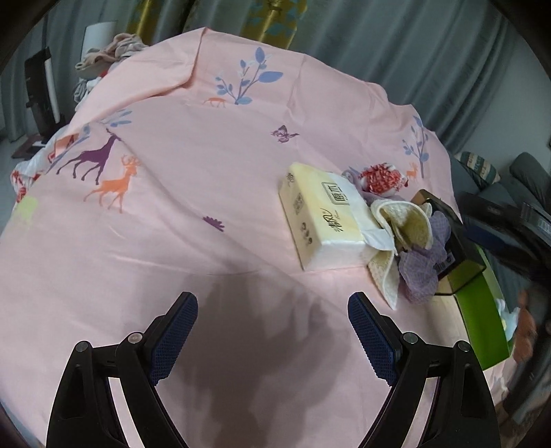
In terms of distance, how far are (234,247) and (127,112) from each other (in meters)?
0.356

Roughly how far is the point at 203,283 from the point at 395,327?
13.9 cm

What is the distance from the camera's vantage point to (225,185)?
0.810ft

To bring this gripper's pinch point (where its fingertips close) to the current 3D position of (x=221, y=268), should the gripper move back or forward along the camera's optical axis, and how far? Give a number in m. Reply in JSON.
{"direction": "forward", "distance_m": 0.045}

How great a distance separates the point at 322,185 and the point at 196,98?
392mm

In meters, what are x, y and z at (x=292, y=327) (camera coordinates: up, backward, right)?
(-0.076, -0.163, 0.016)

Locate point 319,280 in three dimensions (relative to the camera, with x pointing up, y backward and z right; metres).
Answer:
(-0.044, -0.204, 0.046)

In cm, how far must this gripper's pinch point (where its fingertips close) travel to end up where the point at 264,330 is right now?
4.6

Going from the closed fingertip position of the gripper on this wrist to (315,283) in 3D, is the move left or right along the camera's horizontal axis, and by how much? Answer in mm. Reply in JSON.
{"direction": "right", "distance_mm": 42}

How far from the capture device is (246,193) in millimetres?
253

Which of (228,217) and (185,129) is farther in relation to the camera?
(185,129)

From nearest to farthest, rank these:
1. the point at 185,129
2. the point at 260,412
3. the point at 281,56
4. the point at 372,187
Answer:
the point at 260,412
the point at 372,187
the point at 185,129
the point at 281,56

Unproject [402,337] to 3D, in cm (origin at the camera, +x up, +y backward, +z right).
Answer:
(-4.1, -6.7, 5.2)

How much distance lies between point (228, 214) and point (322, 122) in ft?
1.416

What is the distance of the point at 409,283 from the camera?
0.191 metres

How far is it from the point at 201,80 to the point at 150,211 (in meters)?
0.453

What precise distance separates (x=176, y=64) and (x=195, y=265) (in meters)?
0.512

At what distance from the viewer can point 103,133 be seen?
0.644ft

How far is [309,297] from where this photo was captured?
187mm

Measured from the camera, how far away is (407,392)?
4.0cm

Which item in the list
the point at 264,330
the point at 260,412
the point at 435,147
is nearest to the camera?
the point at 260,412

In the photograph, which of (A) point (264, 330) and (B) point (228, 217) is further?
(B) point (228, 217)

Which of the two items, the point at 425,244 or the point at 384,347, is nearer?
the point at 384,347

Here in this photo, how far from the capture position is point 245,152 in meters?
0.311

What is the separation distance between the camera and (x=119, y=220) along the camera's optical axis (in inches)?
6.37

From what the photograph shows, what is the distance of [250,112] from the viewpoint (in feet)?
1.376

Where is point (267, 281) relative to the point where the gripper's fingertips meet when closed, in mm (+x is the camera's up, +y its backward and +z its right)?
(-5, -52, -4)
